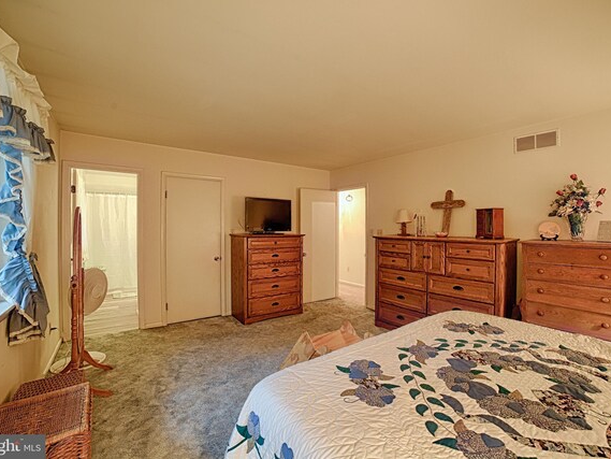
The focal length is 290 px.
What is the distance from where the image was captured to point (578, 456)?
736 mm

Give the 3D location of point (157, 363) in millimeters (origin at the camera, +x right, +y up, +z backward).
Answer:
(-1424, -1295, -2811)

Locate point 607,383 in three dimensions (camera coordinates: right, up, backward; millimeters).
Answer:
(1165, -592, -1066)

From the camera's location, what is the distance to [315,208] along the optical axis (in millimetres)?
5153

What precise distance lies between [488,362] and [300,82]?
6.72ft

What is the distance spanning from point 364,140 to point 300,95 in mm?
1416

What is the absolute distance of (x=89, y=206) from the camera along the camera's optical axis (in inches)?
221

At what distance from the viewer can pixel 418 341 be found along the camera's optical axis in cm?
151

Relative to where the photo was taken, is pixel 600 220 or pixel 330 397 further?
pixel 600 220

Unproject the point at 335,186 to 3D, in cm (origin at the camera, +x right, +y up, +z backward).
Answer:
(57, 80, -533)

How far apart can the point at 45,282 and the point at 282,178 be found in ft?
10.7

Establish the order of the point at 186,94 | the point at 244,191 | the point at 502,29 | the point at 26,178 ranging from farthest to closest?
the point at 244,191 → the point at 186,94 → the point at 26,178 → the point at 502,29

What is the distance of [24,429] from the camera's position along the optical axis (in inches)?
50.3

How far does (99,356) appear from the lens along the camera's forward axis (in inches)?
116

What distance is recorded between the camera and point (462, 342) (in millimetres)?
1490

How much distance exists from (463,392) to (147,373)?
8.69 ft

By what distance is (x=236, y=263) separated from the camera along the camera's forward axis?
166 inches

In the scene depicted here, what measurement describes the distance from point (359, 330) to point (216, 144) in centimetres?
305

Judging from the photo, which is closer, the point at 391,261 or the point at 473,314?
the point at 473,314

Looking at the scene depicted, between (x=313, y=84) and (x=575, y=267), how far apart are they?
2556 millimetres

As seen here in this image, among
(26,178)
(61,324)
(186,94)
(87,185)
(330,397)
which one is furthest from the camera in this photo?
(87,185)

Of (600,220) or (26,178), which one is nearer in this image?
(26,178)

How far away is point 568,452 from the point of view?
0.75 metres
